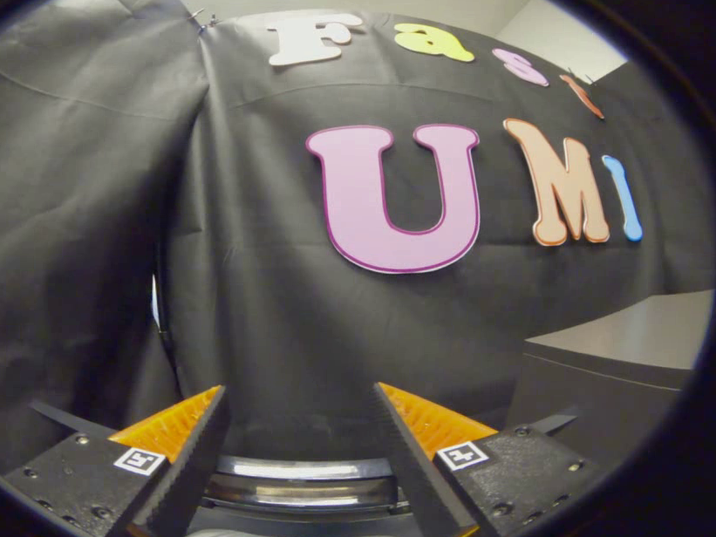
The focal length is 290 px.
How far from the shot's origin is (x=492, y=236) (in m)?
0.463

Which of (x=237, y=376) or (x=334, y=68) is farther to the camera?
(x=334, y=68)

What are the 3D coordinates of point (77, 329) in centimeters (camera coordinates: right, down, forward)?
(-28.8, 7.4, 18.2)

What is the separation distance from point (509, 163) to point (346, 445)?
0.681m

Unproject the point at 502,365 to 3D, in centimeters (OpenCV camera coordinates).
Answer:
(27.9, 20.1, 45.7)

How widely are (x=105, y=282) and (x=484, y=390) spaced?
62.5 cm

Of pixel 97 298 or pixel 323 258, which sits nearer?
pixel 97 298

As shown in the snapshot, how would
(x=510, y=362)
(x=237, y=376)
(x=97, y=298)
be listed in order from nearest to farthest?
(x=97, y=298)
(x=237, y=376)
(x=510, y=362)

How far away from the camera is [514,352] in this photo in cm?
45.9

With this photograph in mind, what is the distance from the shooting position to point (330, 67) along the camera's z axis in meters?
0.461

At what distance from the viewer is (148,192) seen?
1.015ft

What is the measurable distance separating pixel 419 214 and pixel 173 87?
52.3 centimetres

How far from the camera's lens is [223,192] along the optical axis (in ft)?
1.429

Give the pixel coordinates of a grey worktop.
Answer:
[631,336]

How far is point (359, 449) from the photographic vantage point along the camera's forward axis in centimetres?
43.9

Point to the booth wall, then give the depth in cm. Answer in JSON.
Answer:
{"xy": [299, 332], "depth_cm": 44.8}

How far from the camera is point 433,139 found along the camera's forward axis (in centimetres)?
45.0

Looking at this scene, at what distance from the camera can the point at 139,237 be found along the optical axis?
0.303 meters

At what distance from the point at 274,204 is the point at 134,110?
308 millimetres
